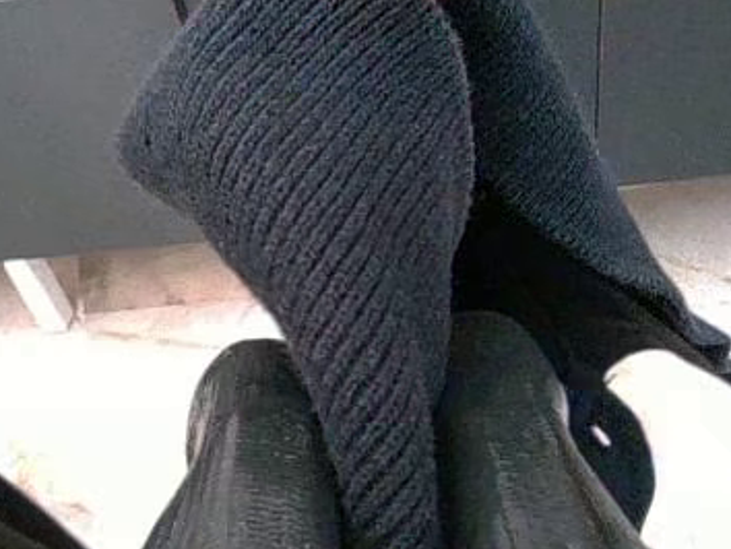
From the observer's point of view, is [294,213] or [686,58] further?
[686,58]

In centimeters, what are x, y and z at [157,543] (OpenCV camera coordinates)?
(-1.6, 2.1, 6.2)

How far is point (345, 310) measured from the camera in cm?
6.7

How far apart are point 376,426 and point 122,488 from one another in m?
0.957

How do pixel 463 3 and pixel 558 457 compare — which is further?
pixel 463 3

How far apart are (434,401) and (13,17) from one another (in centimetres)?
83.6

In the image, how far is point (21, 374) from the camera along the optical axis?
1110mm

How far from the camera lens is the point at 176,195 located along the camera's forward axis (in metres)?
0.077

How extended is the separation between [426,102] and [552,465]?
0.106 ft

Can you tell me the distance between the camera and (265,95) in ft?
0.231

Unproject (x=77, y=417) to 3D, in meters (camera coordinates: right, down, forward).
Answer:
(-0.370, 0.184, 1.038)

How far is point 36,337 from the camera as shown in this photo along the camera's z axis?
3.807 feet

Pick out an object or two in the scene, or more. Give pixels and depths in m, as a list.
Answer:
- black garment [343, 304]: 0.068 m

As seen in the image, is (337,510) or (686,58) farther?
(686,58)

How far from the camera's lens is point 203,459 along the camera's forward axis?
0.067m

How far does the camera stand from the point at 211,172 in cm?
7.2

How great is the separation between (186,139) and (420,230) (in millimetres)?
22

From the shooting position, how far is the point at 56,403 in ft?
3.483
